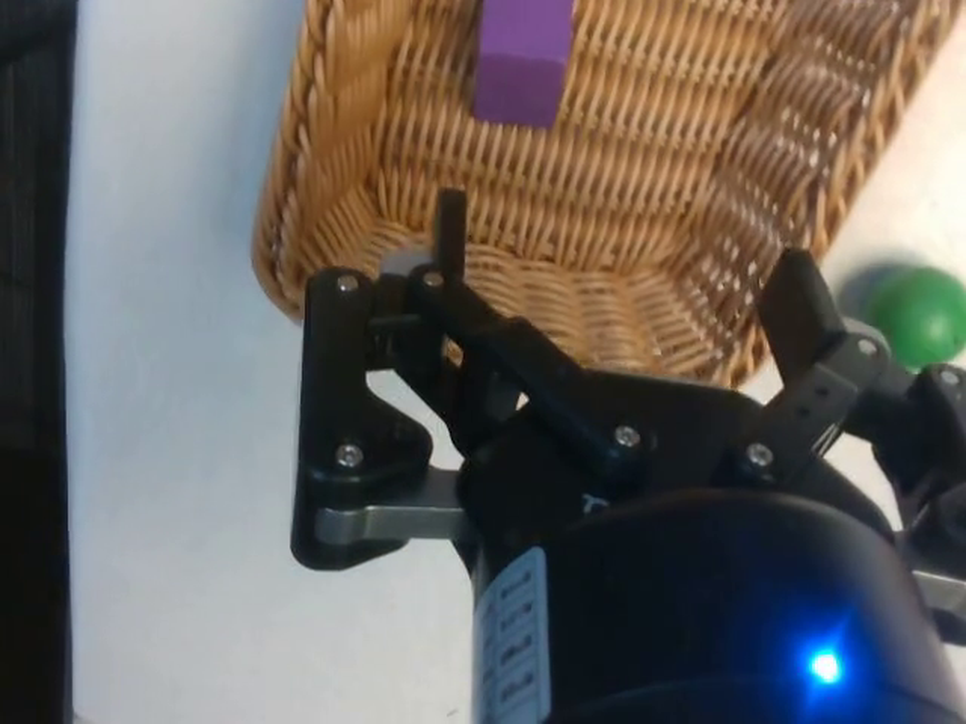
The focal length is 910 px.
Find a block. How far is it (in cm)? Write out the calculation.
Position in the image: (522, 61)
Edges: (475, 58), (567, 65)
Size in pixels = sqrt((567 - 475)^2 + (65 - 58)^2) = 92 px
Physical size: about 3.0 cm
Depth = focal length * physical size / size in pixels = 910 * 3.0 / 92 = 29.7 cm
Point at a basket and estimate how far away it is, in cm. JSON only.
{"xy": [649, 168], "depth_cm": 35.4}
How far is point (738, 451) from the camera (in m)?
0.136
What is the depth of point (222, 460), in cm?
45.5
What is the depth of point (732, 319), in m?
0.351
